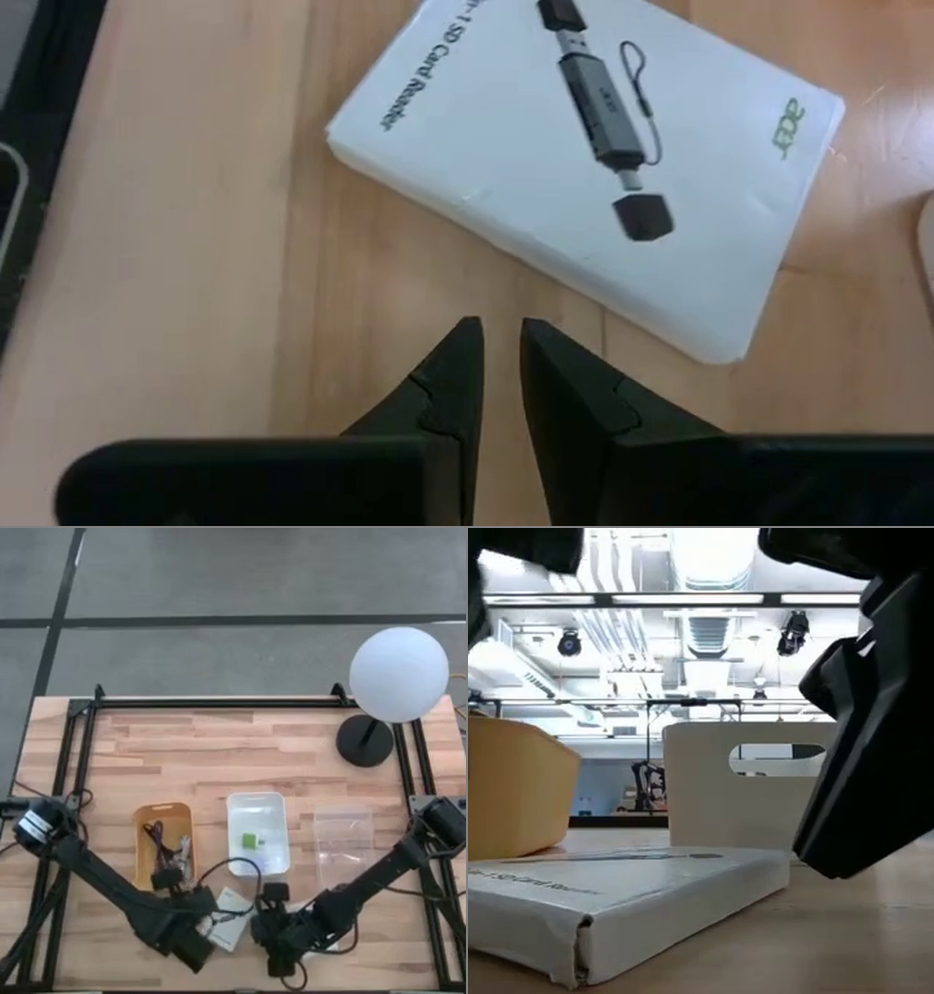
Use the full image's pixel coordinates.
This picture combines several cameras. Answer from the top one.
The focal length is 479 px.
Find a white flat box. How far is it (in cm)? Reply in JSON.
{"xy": [584, 163], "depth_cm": 11.8}
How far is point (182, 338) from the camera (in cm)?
11.8
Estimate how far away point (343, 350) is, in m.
0.119
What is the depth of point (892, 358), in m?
0.121
